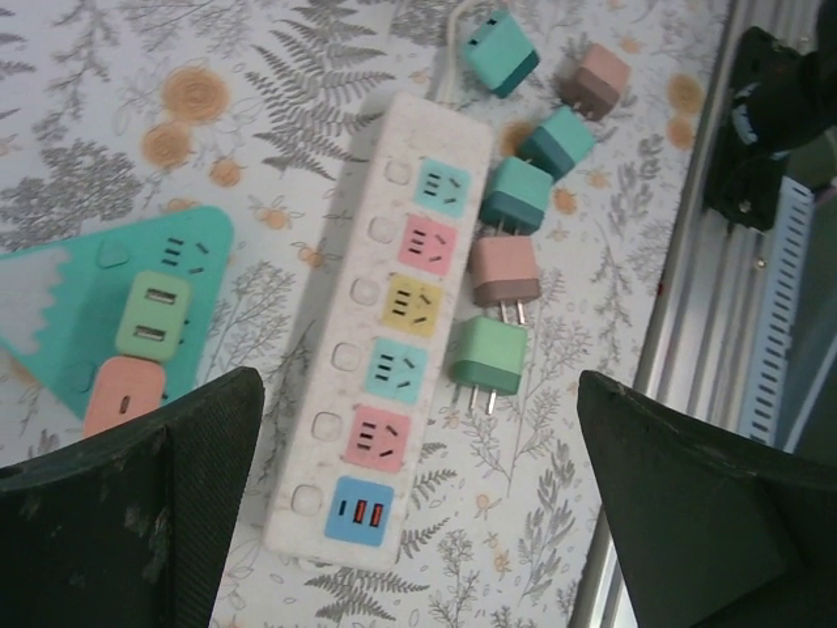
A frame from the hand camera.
Is the long white power strip located at (343, 393) down or up from the teal triangular socket block located at (64, 281) as it appears in the image?

down

To reach the salmon plug located at (123, 393), does the long white power strip located at (343, 393) need to go left or right, judging by the image?

left

Keeping the gripper still, would the pale green square plastic plug located at (151, 315) need to go left to be in line with it?

no

Would the gripper be described as being to the right of the teal triangular socket block located at (64, 281)?

yes

In the direction the gripper is pointing, would moving 20 centimeters take the fingertips beyond the teal triangular socket block located at (64, 281)?

yes

vertically in the picture, does the teal triangular socket block located at (64, 281) go down or up to reach the salmon plug located at (123, 393)?

down

